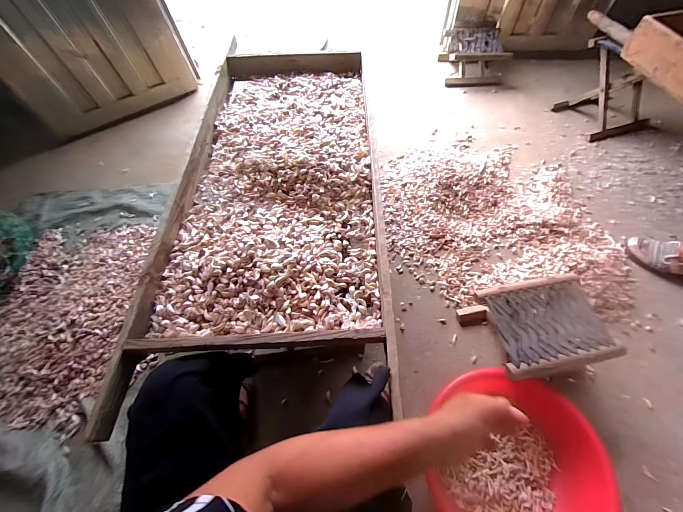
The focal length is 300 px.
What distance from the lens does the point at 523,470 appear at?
715 millimetres

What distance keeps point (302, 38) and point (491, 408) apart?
2.321 metres

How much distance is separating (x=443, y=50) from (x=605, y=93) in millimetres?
835

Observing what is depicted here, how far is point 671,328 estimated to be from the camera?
902 mm

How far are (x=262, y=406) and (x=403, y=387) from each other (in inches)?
15.52

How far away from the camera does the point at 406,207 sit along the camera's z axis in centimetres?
112.6

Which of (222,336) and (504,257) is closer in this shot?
(222,336)

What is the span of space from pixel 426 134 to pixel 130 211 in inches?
50.60

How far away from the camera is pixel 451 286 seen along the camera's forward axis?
967 millimetres

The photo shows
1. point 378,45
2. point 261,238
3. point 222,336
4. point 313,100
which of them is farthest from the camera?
point 378,45

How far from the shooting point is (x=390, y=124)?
54.49 inches

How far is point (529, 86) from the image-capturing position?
5.004 ft

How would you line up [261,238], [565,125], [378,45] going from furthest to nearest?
[378,45], [565,125], [261,238]

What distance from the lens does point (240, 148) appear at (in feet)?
2.709

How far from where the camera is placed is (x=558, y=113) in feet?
4.662

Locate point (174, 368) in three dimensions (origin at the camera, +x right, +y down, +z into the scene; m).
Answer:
(-0.271, 0.184, 0.482)

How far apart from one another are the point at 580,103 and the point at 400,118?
0.877 meters

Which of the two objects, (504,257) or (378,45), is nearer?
(504,257)

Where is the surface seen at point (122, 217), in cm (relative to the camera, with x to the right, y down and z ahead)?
(-81.4, -14.4, 110.2)

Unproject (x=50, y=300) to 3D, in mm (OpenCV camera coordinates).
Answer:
(-1024, 155, 1043)

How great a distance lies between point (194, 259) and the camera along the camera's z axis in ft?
2.156

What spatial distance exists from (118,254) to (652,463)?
1670 mm
